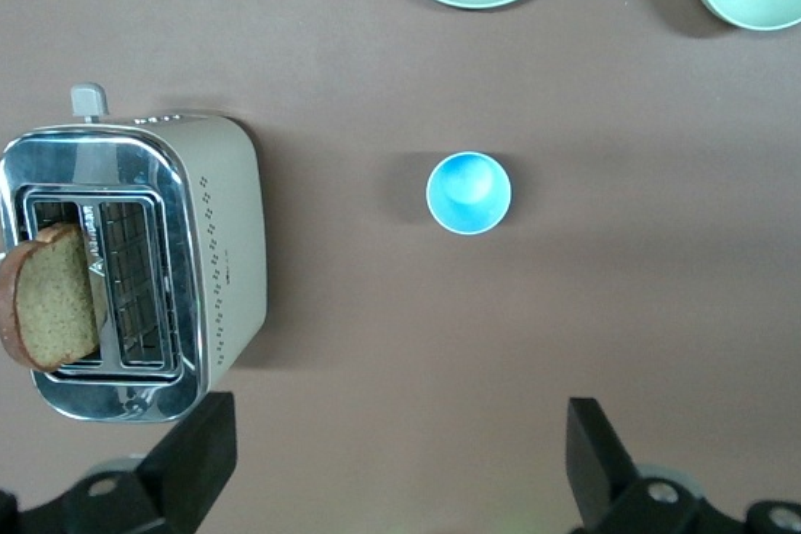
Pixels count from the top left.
sideways alignment to the toaster located at <160, 192>: left: 20.2 cm
forward gap from the gripper tips along the approach axis to the toaster located at <160, 192>: 27.0 cm
Up or down in image to aim the jaws at the toaster located at <160, 192>: up
